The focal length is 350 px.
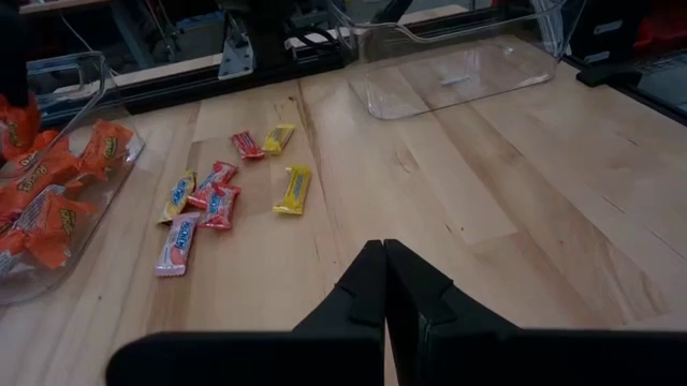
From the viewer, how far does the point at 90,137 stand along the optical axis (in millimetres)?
363

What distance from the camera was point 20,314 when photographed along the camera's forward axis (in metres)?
0.258

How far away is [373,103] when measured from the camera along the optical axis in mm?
411

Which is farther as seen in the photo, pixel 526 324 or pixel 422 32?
pixel 422 32

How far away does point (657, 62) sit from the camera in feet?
5.964

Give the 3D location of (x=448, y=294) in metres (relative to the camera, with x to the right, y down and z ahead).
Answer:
(0.020, 0.020, 0.069)

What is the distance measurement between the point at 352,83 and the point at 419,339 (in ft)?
1.447

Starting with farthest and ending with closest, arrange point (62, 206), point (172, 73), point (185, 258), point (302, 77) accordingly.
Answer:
point (172, 73) > point (302, 77) > point (62, 206) > point (185, 258)

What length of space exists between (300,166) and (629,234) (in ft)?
0.866

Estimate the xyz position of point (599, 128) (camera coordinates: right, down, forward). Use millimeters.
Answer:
(242, -65, 328)

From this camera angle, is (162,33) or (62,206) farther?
(162,33)

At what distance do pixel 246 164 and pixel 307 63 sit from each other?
0.700ft

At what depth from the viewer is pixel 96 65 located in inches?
14.73

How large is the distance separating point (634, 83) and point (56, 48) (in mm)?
3280

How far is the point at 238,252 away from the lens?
274 mm

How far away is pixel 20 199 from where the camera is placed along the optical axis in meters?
0.314

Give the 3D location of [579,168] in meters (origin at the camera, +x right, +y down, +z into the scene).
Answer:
(0.197, -0.023, 0.291)

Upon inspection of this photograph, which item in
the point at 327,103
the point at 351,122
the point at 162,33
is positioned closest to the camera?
the point at 351,122

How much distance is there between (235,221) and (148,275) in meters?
0.078

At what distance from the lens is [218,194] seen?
1.024 feet

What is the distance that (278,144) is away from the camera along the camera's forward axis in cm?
36.2

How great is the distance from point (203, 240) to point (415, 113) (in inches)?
10.14

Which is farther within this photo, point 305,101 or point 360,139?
point 305,101
